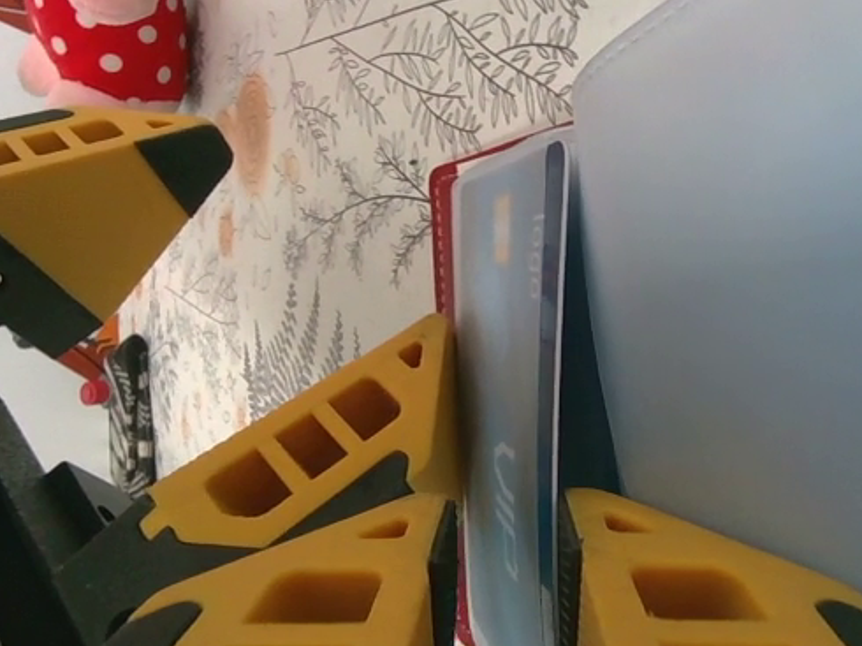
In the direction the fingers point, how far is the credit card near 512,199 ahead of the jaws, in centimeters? 3.3 cm
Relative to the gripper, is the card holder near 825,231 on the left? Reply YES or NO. NO
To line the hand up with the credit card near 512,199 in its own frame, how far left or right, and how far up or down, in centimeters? 0.1 cm right; 3.5 cm up
